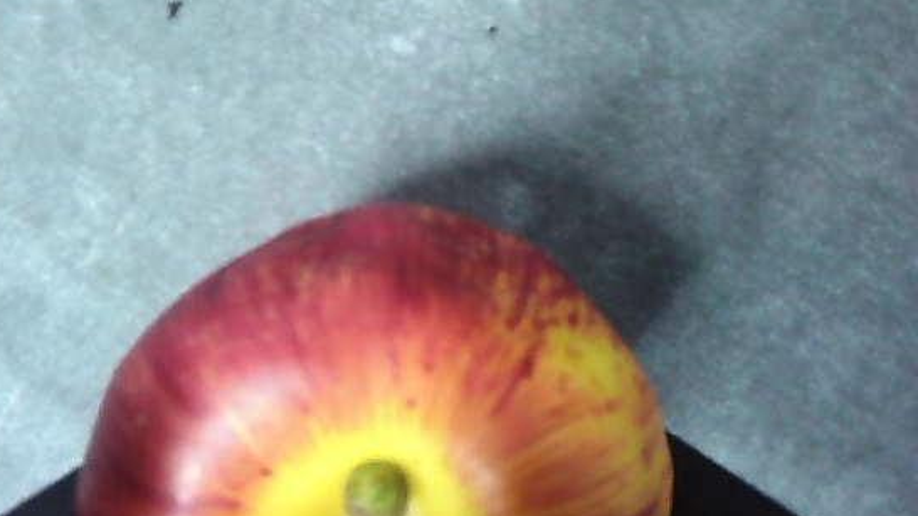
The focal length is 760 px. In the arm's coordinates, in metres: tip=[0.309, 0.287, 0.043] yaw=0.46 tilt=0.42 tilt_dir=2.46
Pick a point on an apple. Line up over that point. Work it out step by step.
Apple: at (380, 459)
Where the gripper would land: (399, 435)
Offset right in the picture ≈ 0.005 m, after correcting for the viewing angle (in raw pixels, the point is left of the landing spot)
Offset up in the picture ≈ 0.009 m, after correcting for the viewing angle (in raw pixels, the point is below the landing spot)
Picture right, in the arm's axes = (cos(yaw), sin(yaw)) = (cos(0.46), sin(0.46)) = (0.896, 0.444)
Picture up, in the arm's axes = (-sin(yaw), cos(yaw)) = (-0.444, 0.896)
Move = offset right × picture right + offset up × picture up = 0.005 × (0.896, 0.444) + 0.009 × (-0.444, 0.896) = (0.000, 0.010) m
Target = tip + move = (0.309, 0.287) + (0.000, 0.010) = (0.309, 0.297) m
Distance to move = √(0.000² + 0.010²) = 0.010 m
Lined up before the move (within 0.02 m)? 0.010 < 0.02, so yes
